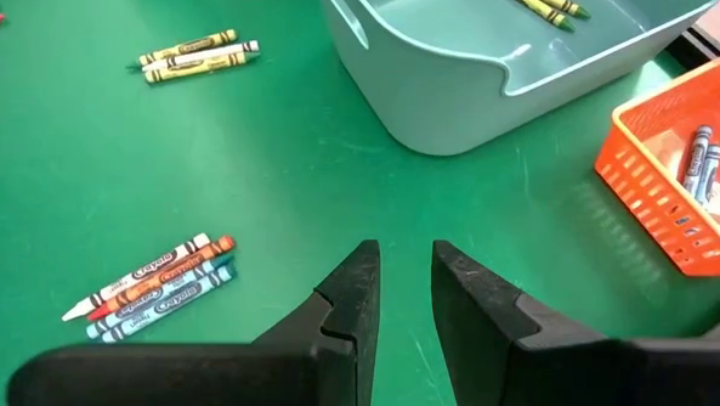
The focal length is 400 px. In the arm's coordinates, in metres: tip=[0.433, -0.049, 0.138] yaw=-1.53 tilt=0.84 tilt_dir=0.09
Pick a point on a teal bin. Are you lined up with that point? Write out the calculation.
Teal bin: pixel (463, 66)
Where the gripper would land if it went straight down: (406, 336)
Error right in the picture ≈ 0.026 m
Error up in the picture ≈ 0.095 m
Picture right, in the arm's axes = (cos(yaw), sin(yaw)) = (cos(-1.53), sin(-1.53)) = (0.041, -0.999)
Picture up, in the arm's axes = (-sin(yaw), cos(yaw)) = (0.999, 0.041)
Move = error right × picture right + error up × picture up = 0.026 × (0.041, -0.999) + 0.095 × (0.999, 0.041) = (0.096, -0.022) m
New position = tip + move = (0.433, -0.049) + (0.096, -0.022) = (0.529, -0.071) m
Length of the move = √(0.096² + (-0.022)²) = 0.098 m
Lined up (within 0.02 m)? 0.098 ≥ 0.02, so no
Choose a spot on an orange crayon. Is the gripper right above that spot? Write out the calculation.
Orange crayon: pixel (222, 246)
Where the gripper would land if it went straight down: (406, 336)
Error right in the picture ≈ -0.114 m
Error up in the picture ≈ 0.053 m
Picture right, in the arm's axes = (cos(yaw), sin(yaw)) = (cos(-1.53), sin(-1.53)) = (0.041, -0.999)
Picture up, in the arm's axes = (-sin(yaw), cos(yaw)) = (0.999, 0.041)
Move = error right × picture right + error up × picture up = -0.114 × (0.041, -0.999) + 0.053 × (0.999, 0.041) = (0.048, 0.116) m
New position = tip + move = (0.433, -0.049) + (0.048, 0.116) = (0.481, 0.067) m
Length of the move = √(0.048² + 0.116²) = 0.126 m
Lined up (within 0.02 m)? 0.126 ≥ 0.02, so no
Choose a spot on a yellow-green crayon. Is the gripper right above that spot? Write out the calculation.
Yellow-green crayon: pixel (551, 15)
Where the gripper would land if it went straight down: (406, 336)
Error right in the picture ≈ 0.129 m
Error up in the picture ≈ 0.250 m
Picture right, in the arm's axes = (cos(yaw), sin(yaw)) = (cos(-1.53), sin(-1.53)) = (0.041, -0.999)
Picture up, in the arm's axes = (-sin(yaw), cos(yaw)) = (0.999, 0.041)
Move = error right × picture right + error up × picture up = 0.129 × (0.041, -0.999) + 0.250 × (0.999, 0.041) = (0.255, -0.119) m
New position = tip + move = (0.433, -0.049) + (0.255, -0.119) = (0.688, -0.168) m
Length of the move = √(0.255² + (-0.119)²) = 0.281 m
Lined up (within 0.02 m)? 0.281 ≥ 0.02, so no
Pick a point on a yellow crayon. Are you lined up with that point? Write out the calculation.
Yellow crayon: pixel (230, 60)
Where the gripper would land if it went straight down: (406, 336)
Error right in the picture ≈ -0.134 m
Error up in the picture ≈ 0.208 m
Picture right, in the arm's axes = (cos(yaw), sin(yaw)) = (cos(-1.53), sin(-1.53)) = (0.041, -0.999)
Picture up, in the arm's axes = (-sin(yaw), cos(yaw)) = (0.999, 0.041)
Move = error right × picture right + error up × picture up = -0.134 × (0.041, -0.999) + 0.208 × (0.999, 0.041) = (0.202, 0.142) m
New position = tip + move = (0.433, -0.049) + (0.202, 0.142) = (0.635, 0.093) m
Length of the move = √(0.202² + 0.142²) = 0.247 m
Lined up (within 0.02 m)? 0.247 ≥ 0.02, so no
